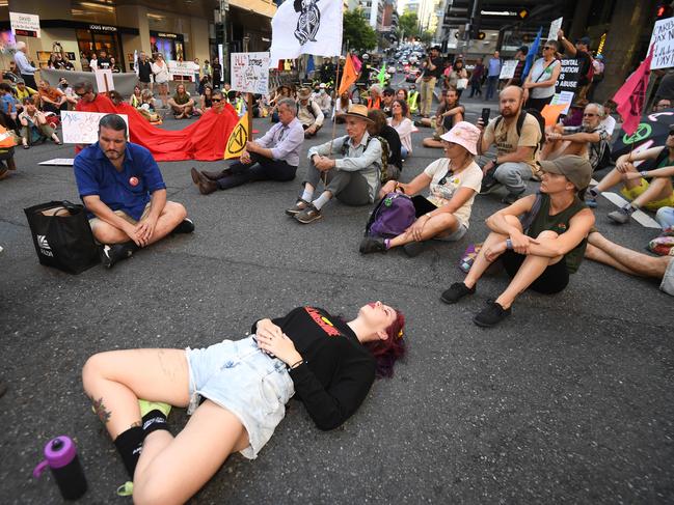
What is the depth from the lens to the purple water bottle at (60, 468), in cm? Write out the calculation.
Opposite edges: (43, 452), (87, 486)
Physical size across the view ≈ 20.4 cm
Size in the image = sqrt((87 - 43)^2 + (486 - 452)^2) = 56 px
Focal length ≈ 390 px
Distance = focal length * physical size / size in the image = 390 * 20.4 / 56 = 142.1 cm
